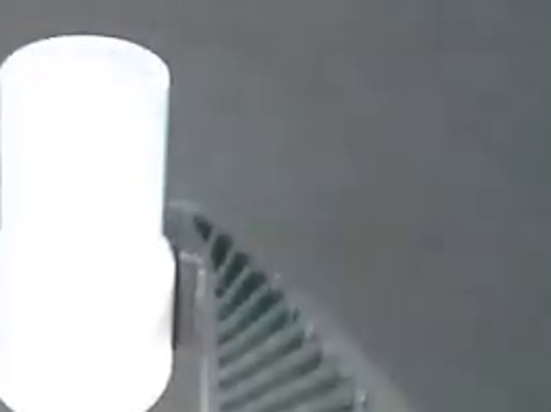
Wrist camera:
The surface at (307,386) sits 101 millimetres from the camera.
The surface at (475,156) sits 299 millimetres from the camera.
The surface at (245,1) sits 284 millimetres from the camera.
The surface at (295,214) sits 293 millimetres from the camera.
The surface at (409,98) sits 294 millimetres from the camera.
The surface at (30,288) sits 116 millimetres from the camera.
